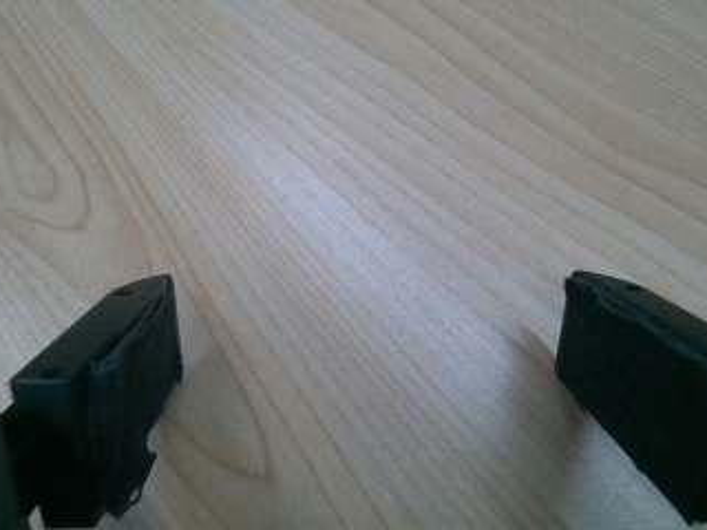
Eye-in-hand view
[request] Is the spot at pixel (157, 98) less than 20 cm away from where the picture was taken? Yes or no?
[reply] yes
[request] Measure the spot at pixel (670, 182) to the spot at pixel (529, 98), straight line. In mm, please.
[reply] 44 mm
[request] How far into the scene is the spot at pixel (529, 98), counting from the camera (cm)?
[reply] 14.5 cm
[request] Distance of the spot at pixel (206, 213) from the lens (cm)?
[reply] 11.9 cm
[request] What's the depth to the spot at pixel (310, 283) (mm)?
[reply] 111 mm
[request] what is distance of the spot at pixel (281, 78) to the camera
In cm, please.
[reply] 14.3 cm
